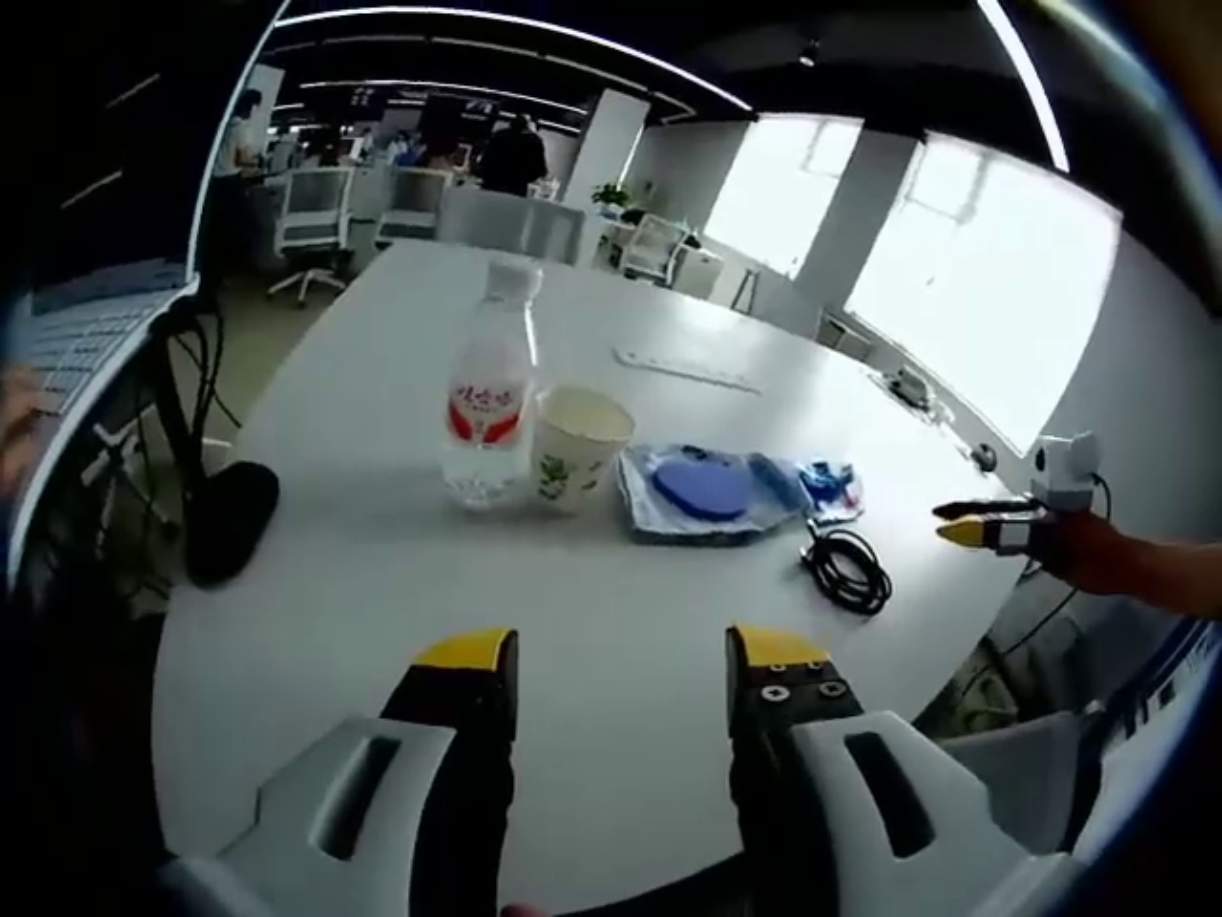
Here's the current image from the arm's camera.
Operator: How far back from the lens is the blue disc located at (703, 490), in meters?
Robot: 0.378 m
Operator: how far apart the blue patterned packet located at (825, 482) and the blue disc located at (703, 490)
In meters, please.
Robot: 0.202 m
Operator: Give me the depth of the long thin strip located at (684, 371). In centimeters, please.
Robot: 64.4 cm
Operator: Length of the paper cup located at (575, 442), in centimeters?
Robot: 9.2 cm
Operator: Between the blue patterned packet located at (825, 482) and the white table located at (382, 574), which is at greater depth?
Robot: the blue patterned packet
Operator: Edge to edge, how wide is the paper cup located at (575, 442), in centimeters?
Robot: 6.0 cm
